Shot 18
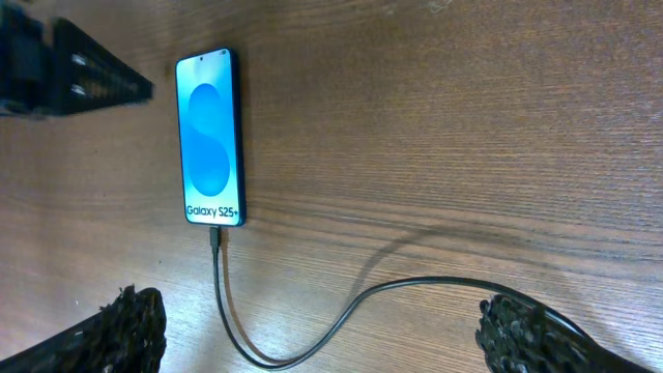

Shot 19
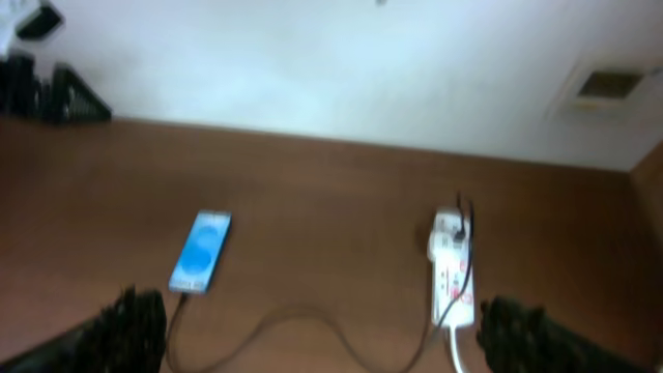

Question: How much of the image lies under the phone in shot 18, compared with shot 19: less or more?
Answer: More

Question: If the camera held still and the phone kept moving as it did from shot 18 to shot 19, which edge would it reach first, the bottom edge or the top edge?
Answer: The bottom edge

